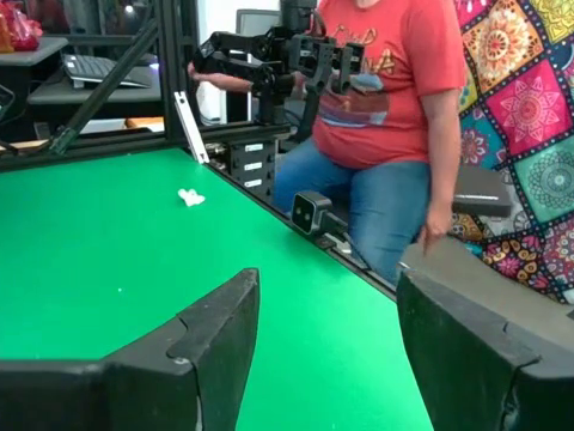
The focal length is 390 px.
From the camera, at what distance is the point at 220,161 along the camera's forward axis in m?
0.88

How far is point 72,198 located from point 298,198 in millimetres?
330

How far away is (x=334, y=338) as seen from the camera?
1.122ft

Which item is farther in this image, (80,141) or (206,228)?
(80,141)

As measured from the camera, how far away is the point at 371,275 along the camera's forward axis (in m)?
0.43

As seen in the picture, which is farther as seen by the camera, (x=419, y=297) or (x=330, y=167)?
(x=330, y=167)

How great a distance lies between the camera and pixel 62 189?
0.58 m

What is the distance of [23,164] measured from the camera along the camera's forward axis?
0.65 metres

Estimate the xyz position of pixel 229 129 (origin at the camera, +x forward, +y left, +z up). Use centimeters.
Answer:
(87.1, 12.9, 19.1)

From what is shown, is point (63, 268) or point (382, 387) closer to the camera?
point (382, 387)

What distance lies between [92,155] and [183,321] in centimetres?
73.0

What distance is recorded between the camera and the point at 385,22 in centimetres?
76.3

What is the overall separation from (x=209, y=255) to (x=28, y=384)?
416 millimetres

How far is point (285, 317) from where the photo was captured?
14.26 inches

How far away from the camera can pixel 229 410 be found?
76 mm

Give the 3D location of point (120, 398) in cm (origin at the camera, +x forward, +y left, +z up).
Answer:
(3.7, 1.6, -1.7)

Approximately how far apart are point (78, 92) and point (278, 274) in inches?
31.00

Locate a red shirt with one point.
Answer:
(388, 83)
